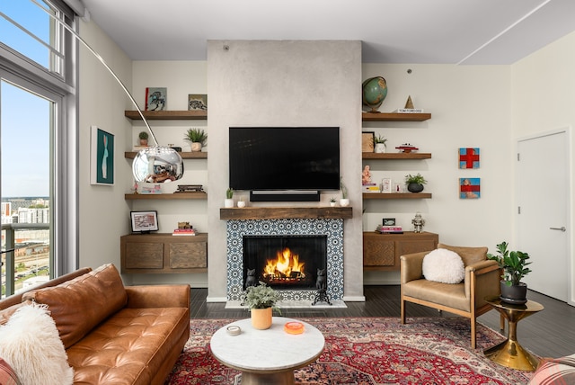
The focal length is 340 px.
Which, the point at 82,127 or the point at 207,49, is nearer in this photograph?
the point at 82,127

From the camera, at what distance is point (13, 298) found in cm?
194

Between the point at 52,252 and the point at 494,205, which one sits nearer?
the point at 52,252

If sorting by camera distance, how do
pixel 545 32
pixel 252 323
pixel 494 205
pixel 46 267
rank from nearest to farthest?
pixel 252 323 → pixel 46 267 → pixel 545 32 → pixel 494 205

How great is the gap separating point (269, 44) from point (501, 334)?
3990mm

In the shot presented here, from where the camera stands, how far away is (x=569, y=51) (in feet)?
13.4

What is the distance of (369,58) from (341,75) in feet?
2.80

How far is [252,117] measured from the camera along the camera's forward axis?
165 inches

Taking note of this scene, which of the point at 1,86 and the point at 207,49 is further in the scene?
the point at 207,49

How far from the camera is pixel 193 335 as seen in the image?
10.2 ft

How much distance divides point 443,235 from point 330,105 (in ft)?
8.44

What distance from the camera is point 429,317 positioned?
356 cm

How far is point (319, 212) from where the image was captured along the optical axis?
4.01 meters

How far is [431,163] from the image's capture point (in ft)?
16.4

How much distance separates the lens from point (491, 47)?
4.40 m

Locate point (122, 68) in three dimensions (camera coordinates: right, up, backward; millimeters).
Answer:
(-2194, 1644, -4504)

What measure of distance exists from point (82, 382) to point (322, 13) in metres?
3.68

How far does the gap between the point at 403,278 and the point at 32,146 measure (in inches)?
143

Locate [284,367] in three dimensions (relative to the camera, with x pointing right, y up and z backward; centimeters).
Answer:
(-2, -94, -181)

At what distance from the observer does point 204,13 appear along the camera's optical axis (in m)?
3.58

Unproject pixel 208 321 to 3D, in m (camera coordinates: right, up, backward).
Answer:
(-0.81, -1.33, -3.49)

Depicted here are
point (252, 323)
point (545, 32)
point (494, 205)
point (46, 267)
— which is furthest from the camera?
point (494, 205)

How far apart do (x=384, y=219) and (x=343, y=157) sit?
3.91ft
